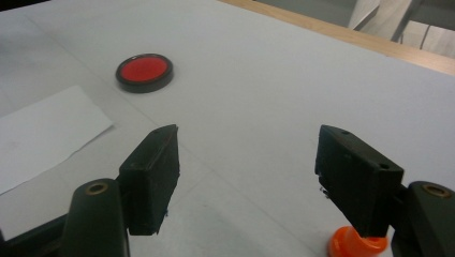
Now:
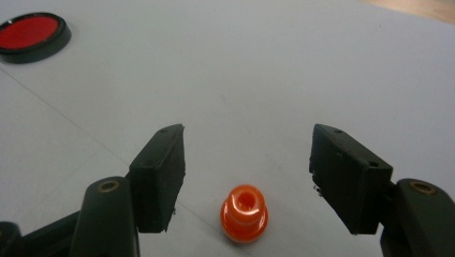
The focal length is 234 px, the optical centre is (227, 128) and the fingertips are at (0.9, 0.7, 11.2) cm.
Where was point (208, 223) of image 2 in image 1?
[314, 250]
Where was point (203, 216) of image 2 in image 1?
[309, 244]
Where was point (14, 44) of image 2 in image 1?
[134, 77]
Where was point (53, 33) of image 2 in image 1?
[163, 72]
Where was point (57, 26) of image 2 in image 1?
[167, 66]
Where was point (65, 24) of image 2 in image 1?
[172, 65]
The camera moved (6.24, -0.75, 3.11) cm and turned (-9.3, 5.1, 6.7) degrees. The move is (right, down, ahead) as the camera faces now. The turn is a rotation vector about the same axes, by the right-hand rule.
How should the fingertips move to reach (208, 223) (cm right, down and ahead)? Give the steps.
In image 1: (314, 250)
Lens distortion: small
With the camera's turn undone = (314, 250) rotated by (9.3, -5.1, -6.7) degrees = (297, 194)
Disparity in x = 297 − 208 = 89 px
Pixels from centre = 297 − 227 = 70 px
Depth = (focal length × move right − pixels from centre × move ahead) ÷ disparity = (234 × 6.24 − 70 × 3.11) ÷ 89 = (1460.16 − 217.7) ÷ 89 = 1242.46 ÷ 89 = 14.0 cm
Right of the camera = (x − centre x) × depth ÷ focal length = (208 − 227) × 14.0 ÷ 234 = -1.1 cm
Down from the camera = (y − centre y) × depth ÷ focal length = (223 − 128) × 14.0 ÷ 234 = 5.7 cm
From the fingertips = (right, down, depth) − fingertips = (-1.1, 5.7, 14.0) − (0.9, 0.7, 11.2) = (-2.0, 5.0, 2.8) cm
Between the fingers? no
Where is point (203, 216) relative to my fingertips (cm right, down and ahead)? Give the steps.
In image 1: (309, 244)
Lens distortion: small
With the camera's turn undone = (309, 244) rotated by (9.3, -5.1, -6.7) degrees = (292, 189)
Disparity in x = 292 − 203 = 89 px
Pixels from centre = 292 − 227 = 65 px
Depth = (focal length × move right − pixels from centre × move ahead) ÷ disparity = (234 × 6.24 − 65 × 3.11) ÷ 89 = (1460.16 − 202.15) ÷ 89 = 1258.01 ÷ 89 = 14.1 cm
Right of the camera = (x − centre x) × depth ÷ focal length = (203 − 227) × 14.1 ÷ 234 = -1.4 cm
Down from the camera = (y − centre y) × depth ÷ focal length = (216 − 128) × 14.1 ÷ 234 = 5.3 cm
From the fingertips = (right, down, depth) − fingertips = (-1.4, 5.3, 14.1) − (0.9, 0.7, 11.2) = (-2.3, 4.6, 2.9) cm
Between the fingers? no
